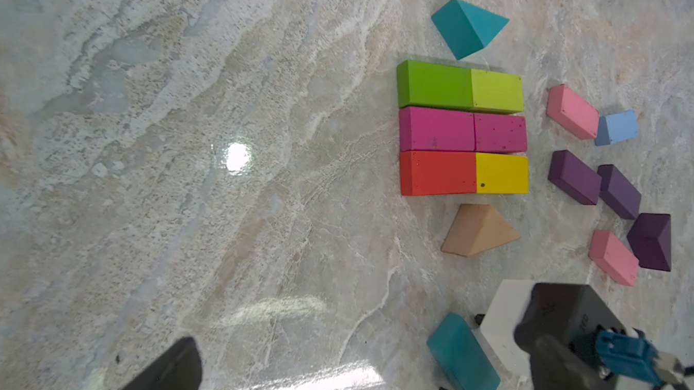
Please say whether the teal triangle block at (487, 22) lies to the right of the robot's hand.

Yes.

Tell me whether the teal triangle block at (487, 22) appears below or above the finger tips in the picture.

In the picture, the teal triangle block at (487, 22) is above the finger tips.

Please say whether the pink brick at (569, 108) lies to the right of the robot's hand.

Yes.

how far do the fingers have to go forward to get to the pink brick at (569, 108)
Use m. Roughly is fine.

I'd say 0.25m.

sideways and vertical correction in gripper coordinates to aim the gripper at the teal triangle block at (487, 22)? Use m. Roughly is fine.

Shift 0.09m to the right and 0.05m up.

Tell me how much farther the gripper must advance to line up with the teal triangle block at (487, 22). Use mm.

Approx. 215mm.

